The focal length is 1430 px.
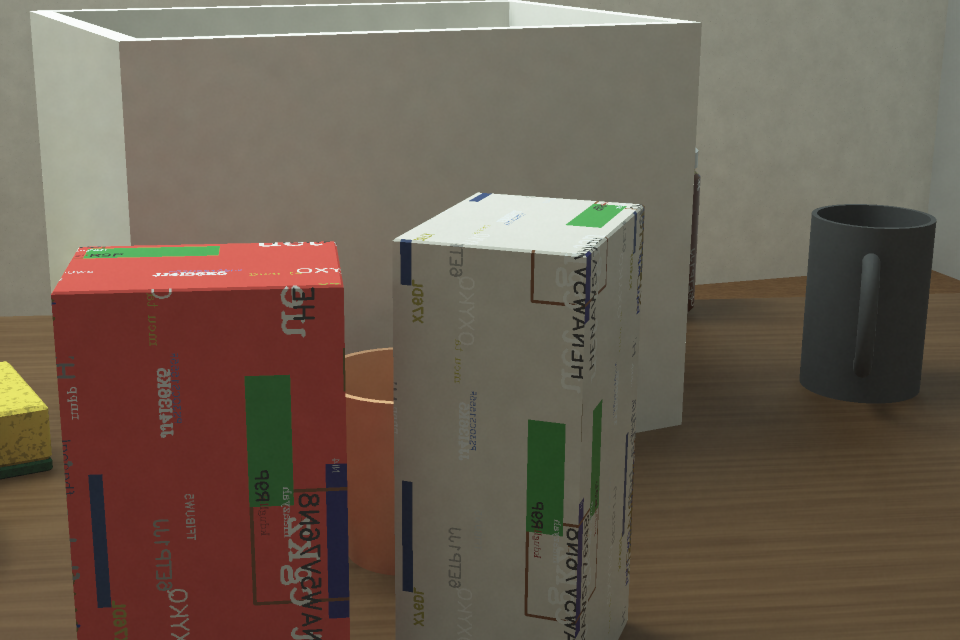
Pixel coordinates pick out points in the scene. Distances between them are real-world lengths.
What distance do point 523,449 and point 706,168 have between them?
3.352 m

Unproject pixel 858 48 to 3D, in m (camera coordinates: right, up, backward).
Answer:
(1.007, 0.722, -3.797)

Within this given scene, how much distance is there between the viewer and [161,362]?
0.452 meters

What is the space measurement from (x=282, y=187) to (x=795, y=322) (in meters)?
0.467

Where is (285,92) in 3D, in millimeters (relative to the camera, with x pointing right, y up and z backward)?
(-87, 102, -642)

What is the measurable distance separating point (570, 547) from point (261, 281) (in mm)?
135

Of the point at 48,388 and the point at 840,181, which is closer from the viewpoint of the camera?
the point at 48,388

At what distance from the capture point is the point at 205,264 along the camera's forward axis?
47.8 centimetres

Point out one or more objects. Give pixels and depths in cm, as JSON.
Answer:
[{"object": "box", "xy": [516, 418], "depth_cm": 47.0}]

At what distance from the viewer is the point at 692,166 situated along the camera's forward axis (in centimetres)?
75.5

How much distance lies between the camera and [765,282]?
3.858 meters

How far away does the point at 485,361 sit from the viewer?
46.9cm

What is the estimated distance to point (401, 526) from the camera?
0.495 m

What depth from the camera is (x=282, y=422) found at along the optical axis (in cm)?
46.3

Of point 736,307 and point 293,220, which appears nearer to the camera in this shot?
point 293,220

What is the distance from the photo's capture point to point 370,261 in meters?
0.682

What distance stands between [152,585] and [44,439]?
0.269 metres
